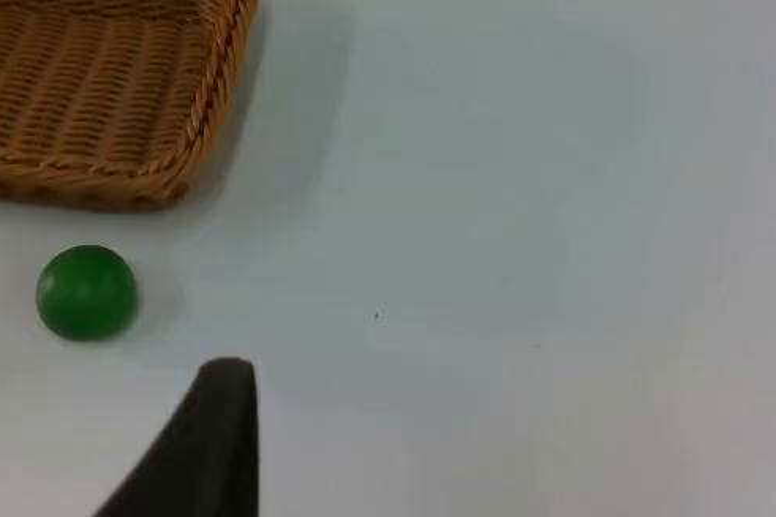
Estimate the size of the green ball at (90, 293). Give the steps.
Actual size ≈ 4.3 cm
Endpoints: (37, 293), (136, 293)
Size in the image = 136 − 37 = 99 px
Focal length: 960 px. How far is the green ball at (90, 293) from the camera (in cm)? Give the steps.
Depth = focal length × actual size ÷ size in the image = 960 × 4.3 ÷ 99 = 41.7 cm
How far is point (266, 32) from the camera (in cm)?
57.5
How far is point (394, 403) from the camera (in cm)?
41.8
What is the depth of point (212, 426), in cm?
9.7
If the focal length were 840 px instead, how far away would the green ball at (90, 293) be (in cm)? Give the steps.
Depth = focal length × actual size ÷ size in the image = 840 × 4.3 ÷ 99 = 36.5 cm
